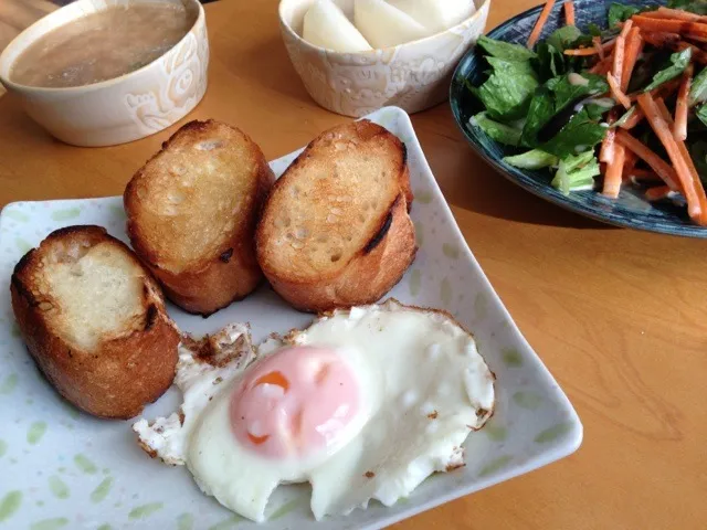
the fried egg range from camera: 12.2 inches
the egg yolk depth: 12.3 inches
the shredded carrot at [673, 155] camera depth: 14.6 inches
point-to-point distance the toasted baguette slice at [94, 321]–the shredded carrot at [673, 155]: 8.9 inches
